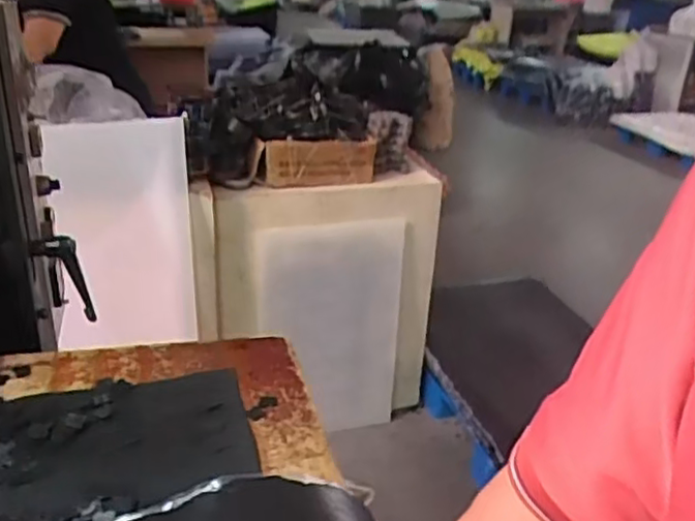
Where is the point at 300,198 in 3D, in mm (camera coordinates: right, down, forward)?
(-110, -144, 1656)

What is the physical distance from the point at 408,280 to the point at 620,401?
5.000 feet

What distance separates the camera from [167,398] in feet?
2.007

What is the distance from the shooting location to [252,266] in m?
1.731

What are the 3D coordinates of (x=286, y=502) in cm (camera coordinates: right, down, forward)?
(-4.0, 15.9, 46.3)

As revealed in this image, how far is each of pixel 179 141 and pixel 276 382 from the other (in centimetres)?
98.4

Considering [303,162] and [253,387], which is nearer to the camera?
[253,387]

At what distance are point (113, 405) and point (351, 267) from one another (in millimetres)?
1211

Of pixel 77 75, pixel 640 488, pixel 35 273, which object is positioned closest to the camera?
pixel 640 488

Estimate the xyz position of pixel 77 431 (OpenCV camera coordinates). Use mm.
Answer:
(-216, 137, 563)

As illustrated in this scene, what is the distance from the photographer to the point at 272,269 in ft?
5.741

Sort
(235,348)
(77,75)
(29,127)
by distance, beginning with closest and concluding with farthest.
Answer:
(235,348)
(29,127)
(77,75)

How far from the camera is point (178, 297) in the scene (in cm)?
164.3

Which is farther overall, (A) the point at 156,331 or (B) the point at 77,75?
(B) the point at 77,75

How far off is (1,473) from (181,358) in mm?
196

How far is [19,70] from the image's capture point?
0.855m

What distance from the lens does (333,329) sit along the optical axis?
1.837m

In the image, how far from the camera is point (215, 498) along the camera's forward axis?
0.456 metres

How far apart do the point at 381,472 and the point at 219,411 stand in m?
1.394

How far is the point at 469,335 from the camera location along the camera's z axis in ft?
6.587

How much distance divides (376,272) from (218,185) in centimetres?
45.1

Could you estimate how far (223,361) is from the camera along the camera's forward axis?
675 millimetres
